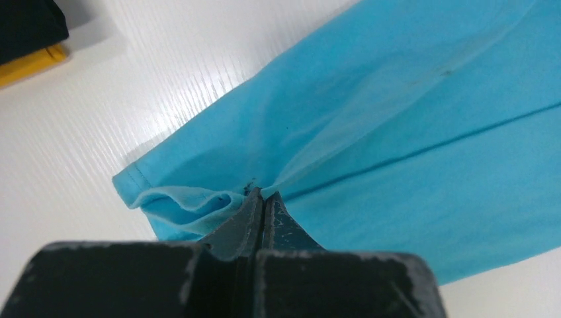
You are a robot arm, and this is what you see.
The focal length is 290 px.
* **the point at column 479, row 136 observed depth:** 8.2in
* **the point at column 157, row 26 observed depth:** 7.2in
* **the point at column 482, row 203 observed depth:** 8.7in
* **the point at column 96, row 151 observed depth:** 8.0in
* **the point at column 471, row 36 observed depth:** 7.5in
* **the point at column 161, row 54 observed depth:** 7.4in
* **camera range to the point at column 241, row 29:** 7.3in
